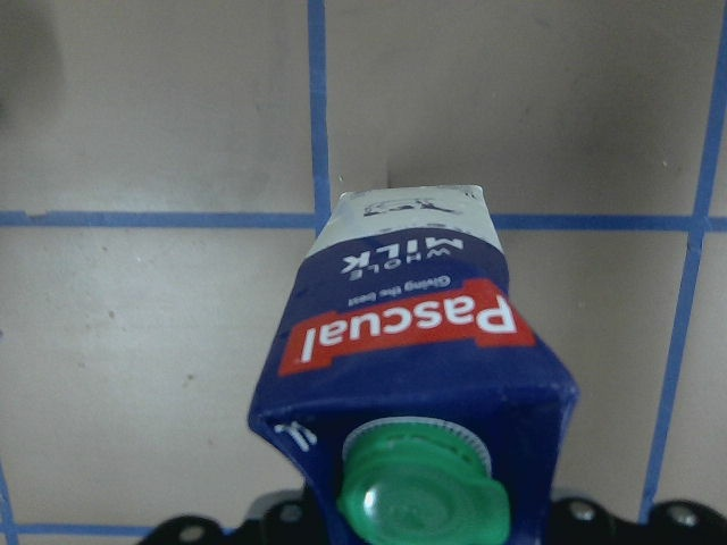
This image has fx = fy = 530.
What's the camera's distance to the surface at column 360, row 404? Somewhere near 112 millimetres.
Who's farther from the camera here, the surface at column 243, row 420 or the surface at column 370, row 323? That's the surface at column 243, row 420.
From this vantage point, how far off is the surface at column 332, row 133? Somewhere near 319 millimetres.
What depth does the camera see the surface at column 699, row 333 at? The depth is 351 millimetres.
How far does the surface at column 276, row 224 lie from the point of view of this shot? The surface at column 276, row 224 sits about 335 millimetres away.
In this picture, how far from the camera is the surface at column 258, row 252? Estimated at 340 millimetres.
